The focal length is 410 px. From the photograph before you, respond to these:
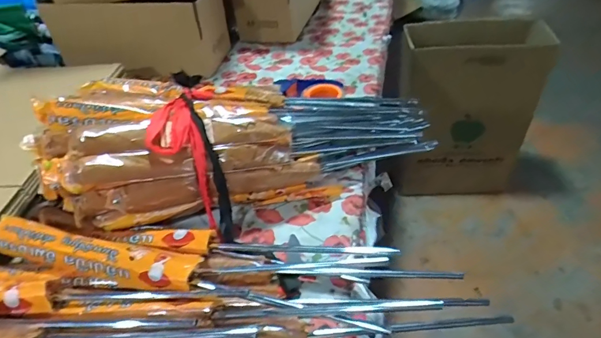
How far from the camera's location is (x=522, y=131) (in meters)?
1.380

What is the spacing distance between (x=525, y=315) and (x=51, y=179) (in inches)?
54.59

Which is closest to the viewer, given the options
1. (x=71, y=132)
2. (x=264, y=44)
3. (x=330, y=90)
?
(x=71, y=132)

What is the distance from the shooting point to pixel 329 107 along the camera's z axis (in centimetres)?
73.8

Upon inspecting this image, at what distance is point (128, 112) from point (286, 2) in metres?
0.645

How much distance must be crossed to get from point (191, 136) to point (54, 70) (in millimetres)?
635

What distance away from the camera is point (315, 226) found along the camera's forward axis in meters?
0.653

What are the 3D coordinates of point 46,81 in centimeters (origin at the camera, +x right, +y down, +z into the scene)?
(-59.1, -20.5, 95.6)

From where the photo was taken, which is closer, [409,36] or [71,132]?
[71,132]

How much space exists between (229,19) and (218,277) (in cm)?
85.5

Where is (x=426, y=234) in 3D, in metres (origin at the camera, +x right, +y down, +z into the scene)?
(0.468, 0.243, 1.526)

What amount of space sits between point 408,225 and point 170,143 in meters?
1.176

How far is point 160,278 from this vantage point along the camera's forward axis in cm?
49.5

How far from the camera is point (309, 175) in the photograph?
0.659m

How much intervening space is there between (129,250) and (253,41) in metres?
0.805

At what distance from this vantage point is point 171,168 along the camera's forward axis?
1.916 ft

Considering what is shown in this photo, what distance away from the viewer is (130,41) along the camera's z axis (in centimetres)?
106.0

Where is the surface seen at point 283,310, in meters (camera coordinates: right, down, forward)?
(-0.021, 0.170, 0.497)

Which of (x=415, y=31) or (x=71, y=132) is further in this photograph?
(x=415, y=31)

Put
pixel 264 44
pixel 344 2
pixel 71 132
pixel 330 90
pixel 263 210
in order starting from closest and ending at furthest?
pixel 71 132 < pixel 263 210 < pixel 330 90 < pixel 264 44 < pixel 344 2

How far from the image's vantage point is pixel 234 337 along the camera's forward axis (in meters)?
0.472

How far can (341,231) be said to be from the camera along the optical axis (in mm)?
641

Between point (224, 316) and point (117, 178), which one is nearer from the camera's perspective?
point (224, 316)
